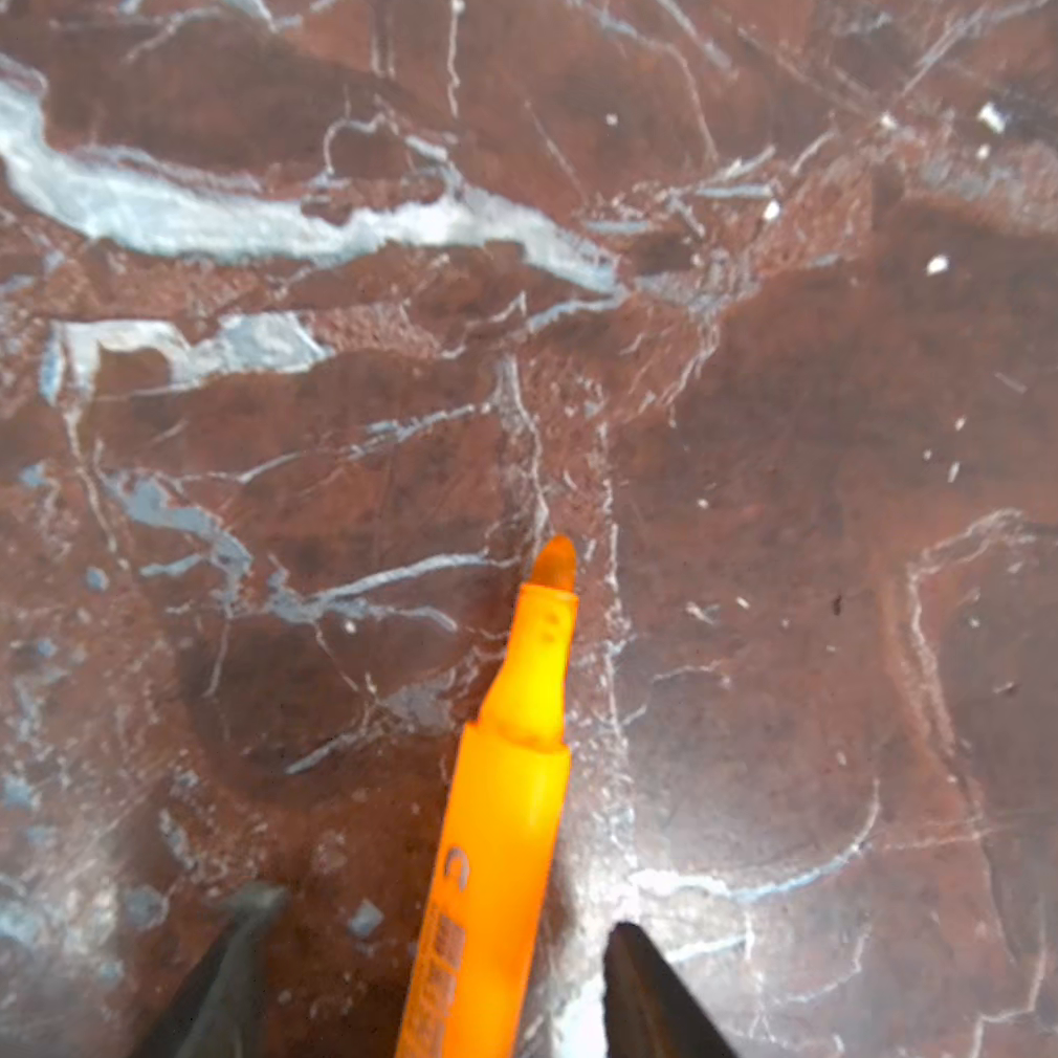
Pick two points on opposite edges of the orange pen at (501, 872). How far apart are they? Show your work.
True span: about 1.5 cm
Edge pixels: (437, 859), (547, 882)
Span in pixels = sqrt((547 - 437)^2 + (882 - 859)^2) = 112 px
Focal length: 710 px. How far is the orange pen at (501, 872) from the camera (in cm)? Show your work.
Depth = focal length * true span / span in pixels = 710 * 1.5 / 112 = 9.5 cm
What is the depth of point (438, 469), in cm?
10.2
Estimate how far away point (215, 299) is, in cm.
9.7
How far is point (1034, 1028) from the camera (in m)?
0.120
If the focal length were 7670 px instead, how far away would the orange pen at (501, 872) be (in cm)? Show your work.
Depth = focal length * true span / span in pixels = 7670 * 1.5 / 112 = 102.7 cm
